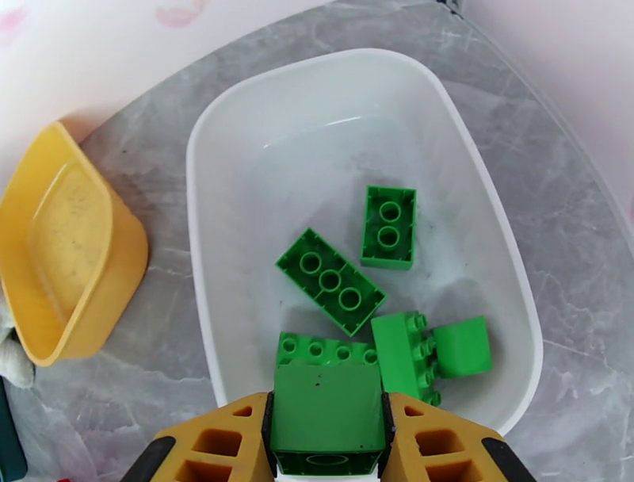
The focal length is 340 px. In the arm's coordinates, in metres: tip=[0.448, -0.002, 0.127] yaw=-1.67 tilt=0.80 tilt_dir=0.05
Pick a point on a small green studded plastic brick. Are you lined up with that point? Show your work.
Small green studded plastic brick: pixel (326, 409)
Going straight down, the gripper lands at: (332, 409)
Gap right in the picture: about 0.000 m
Gap up in the picture: about 0.003 m
Picture right, in the arm's axes = (cos(yaw), sin(yaw)) = (cos(-1.67), sin(-1.67)) = (-0.099, -0.995)
Picture up, in the arm's axes = (-sin(yaw), cos(yaw)) = (0.995, -0.099)
Move = gap right * picture right + gap up * picture up = 0.000 * (-0.099, -0.995) + 0.003 * (0.995, -0.099) = (0.003, 0.000) m
Target = tip + move = (0.448, -0.002) + (0.003, 0.000) = (0.451, -0.002) m
Distance to move = sqrt(0.003^2 + 0.000^2) = 0.003 m
Lined up (within 0.02 m)? 0.003 < 0.02, so yes
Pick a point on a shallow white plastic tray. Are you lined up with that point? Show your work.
Shallow white plastic tray: pixel (192, 206)
Going straight down, the gripper lands at: (332, 409)
Gap right in the picture: about -0.085 m
Gap up in the picture: about 0.093 m
Picture right, in the arm's axes = (cos(yaw), sin(yaw)) = (cos(-1.67), sin(-1.67)) = (-0.099, -0.995)
Picture up, in the arm's axes = (-sin(yaw), cos(yaw)) = (0.995, -0.099)
Move = gap right * picture right + gap up * picture up = -0.085 * (-0.099, -0.995) + 0.093 * (0.995, -0.099) = (0.101, 0.075) m
Target = tip + move = (0.448, -0.002) + (0.101, 0.075) = (0.549, 0.073) m
Distance to move = sqrt(0.101^2 + 0.075^2) = 0.126 m
Lined up (within 0.02 m)? 0.126 >= 0.02, so no
